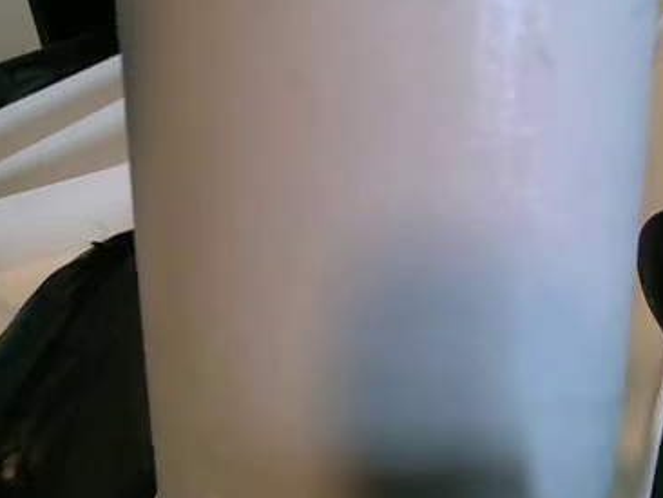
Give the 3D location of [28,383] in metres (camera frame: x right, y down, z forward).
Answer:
(-0.026, 0.011, 0.066)

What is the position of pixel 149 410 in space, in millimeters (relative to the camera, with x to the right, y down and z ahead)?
(-19, 17, 80)

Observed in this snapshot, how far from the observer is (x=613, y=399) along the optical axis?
0.068 meters

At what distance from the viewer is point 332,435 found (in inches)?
2.44

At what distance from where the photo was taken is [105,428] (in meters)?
0.073

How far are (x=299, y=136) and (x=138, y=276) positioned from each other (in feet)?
0.080

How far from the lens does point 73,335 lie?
0.229 feet

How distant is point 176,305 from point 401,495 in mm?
25

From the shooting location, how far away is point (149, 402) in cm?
7.9

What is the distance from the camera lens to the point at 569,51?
5.9cm

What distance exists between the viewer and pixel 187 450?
6.8 centimetres

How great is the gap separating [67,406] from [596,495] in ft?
0.159

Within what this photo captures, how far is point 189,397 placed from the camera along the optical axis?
0.218 feet

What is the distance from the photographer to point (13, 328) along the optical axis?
0.072 m

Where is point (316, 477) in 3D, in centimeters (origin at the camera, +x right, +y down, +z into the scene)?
(-0.1, 1.9, 6.3)
